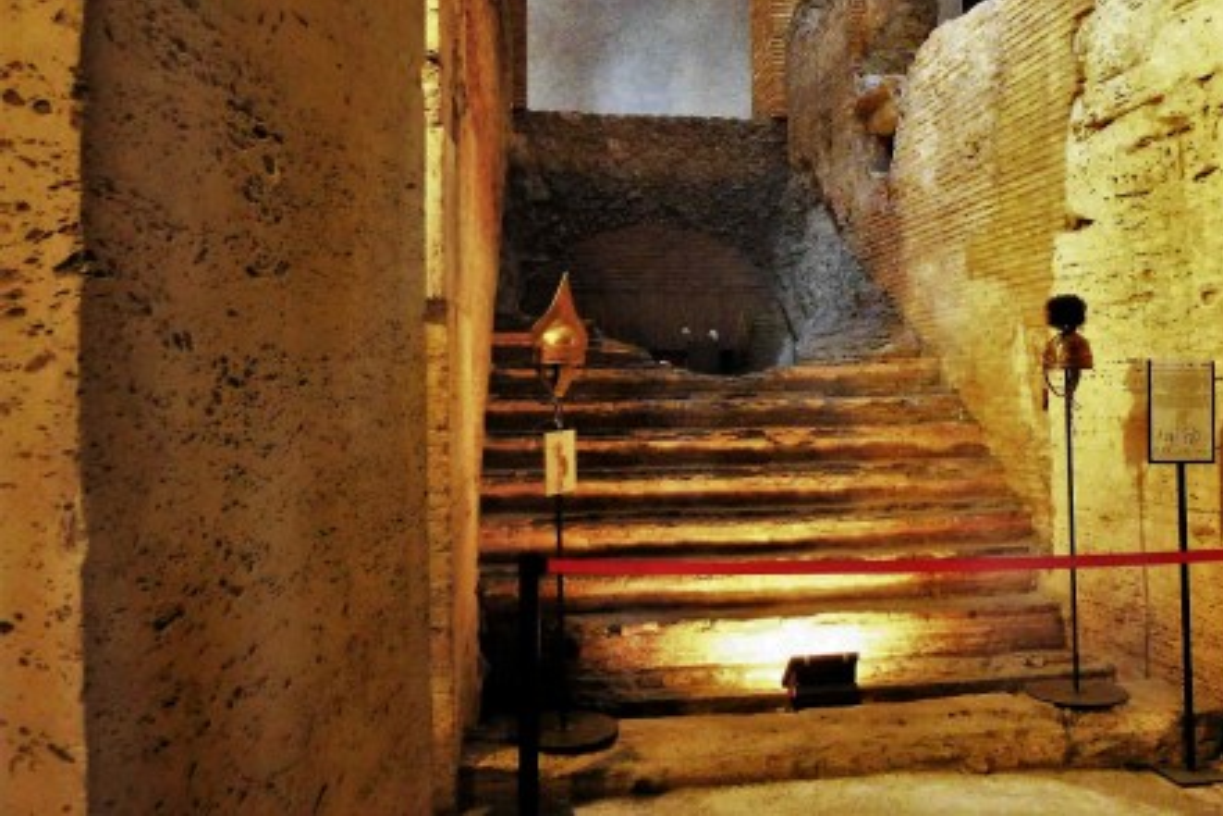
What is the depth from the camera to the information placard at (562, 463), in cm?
426.2
